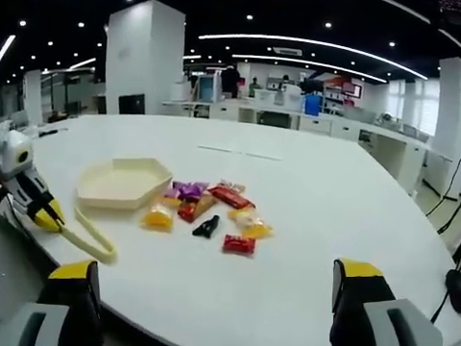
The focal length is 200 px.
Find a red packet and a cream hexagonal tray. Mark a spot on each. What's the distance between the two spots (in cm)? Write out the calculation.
Red packet: pixel (235, 245), depth ≈ 26.5 cm
Cream hexagonal tray: pixel (118, 184), depth ≈ 41.5 cm
Offset across the image ≈ 25.5 cm
Depth offset = 41.5 − 26.5 = 15.0 cm
Straight-line distance = √(offset across the image² + depth offset²) = √(25.5² + 15.0²) = 29.6 cm
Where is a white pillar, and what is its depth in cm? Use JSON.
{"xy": [146, 39], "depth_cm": 247.4}
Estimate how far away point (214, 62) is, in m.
5.527
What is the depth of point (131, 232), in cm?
28.6
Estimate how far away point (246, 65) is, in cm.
543.3
